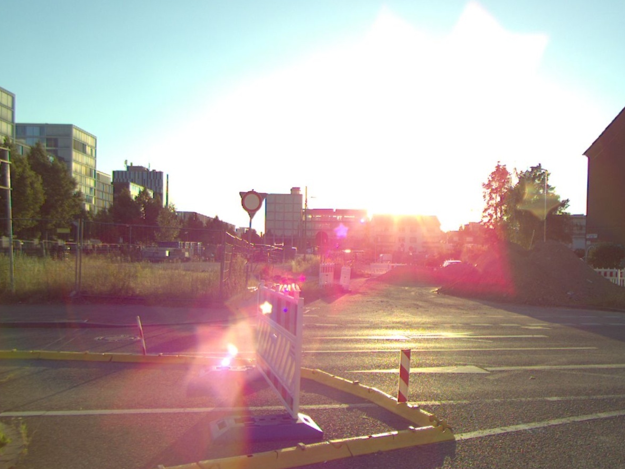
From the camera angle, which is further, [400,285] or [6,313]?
[400,285]

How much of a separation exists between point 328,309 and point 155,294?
14.7 feet

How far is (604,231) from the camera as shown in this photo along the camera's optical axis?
1505 inches

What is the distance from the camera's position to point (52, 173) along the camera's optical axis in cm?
6334

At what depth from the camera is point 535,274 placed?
1994 cm

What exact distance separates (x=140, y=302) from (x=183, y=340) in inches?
183

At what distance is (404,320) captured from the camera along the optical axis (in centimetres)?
1196

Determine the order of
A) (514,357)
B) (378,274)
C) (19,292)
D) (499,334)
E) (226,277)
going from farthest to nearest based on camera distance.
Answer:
(378,274) → (226,277) → (19,292) → (499,334) → (514,357)

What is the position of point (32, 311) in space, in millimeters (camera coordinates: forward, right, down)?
(10702, -5759, 1532)

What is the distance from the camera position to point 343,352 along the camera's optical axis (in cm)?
769

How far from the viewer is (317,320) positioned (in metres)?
11.3

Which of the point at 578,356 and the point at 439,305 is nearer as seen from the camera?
the point at 578,356

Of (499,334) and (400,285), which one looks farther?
(400,285)

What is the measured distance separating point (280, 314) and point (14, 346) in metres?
4.84

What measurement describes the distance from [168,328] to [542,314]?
32.0 feet

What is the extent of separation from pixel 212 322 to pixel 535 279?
1305 cm

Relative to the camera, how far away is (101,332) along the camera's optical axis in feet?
29.4

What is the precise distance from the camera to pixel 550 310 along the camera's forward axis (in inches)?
592

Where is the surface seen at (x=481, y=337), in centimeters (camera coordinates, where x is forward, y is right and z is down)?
(944, 310, 181)

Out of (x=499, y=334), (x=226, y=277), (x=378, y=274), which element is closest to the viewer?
(x=499, y=334)

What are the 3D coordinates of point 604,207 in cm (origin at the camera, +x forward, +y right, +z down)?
(3820, 2154, -194)

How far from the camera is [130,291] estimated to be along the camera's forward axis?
13200 millimetres

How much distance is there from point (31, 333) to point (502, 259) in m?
17.6
